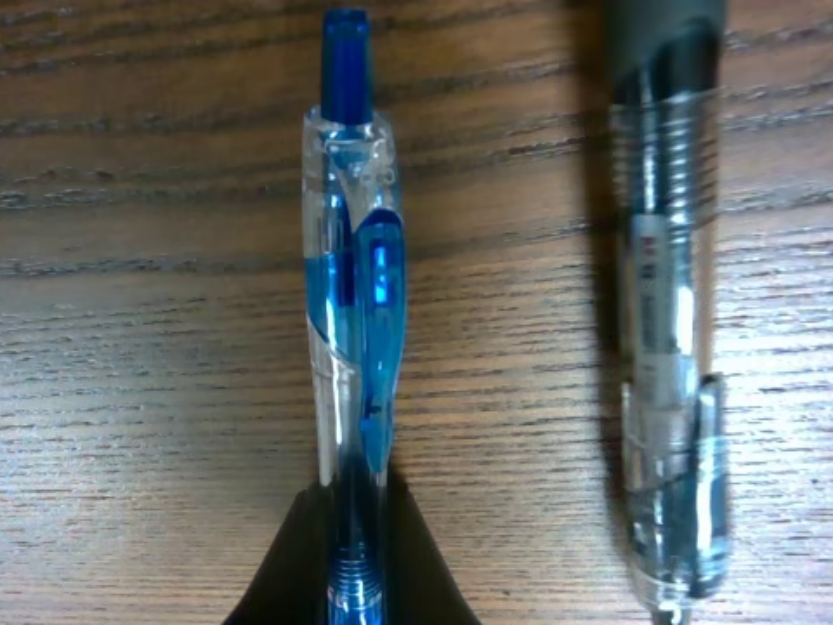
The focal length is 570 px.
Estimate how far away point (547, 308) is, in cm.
7.9
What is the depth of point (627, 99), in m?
0.064
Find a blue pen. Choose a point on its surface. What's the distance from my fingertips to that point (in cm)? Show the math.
Where the fingertips would meet: at (356, 517), depth ≈ 9.5 cm
Blue pen: at (349, 188), depth ≈ 6.8 cm
Forward = object depth - fingertip depth = 6.8 - 9.5 = -2.7 cm
Right of the fingertips ≈ -0.1 cm
Down from the fingertips ≈ -5.0 cm
Distance = √(forward² + right² + down²) = √((-2.7)² + (-0.1)² + (-5.0)²) = 5.7 cm
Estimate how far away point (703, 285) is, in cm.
7.1
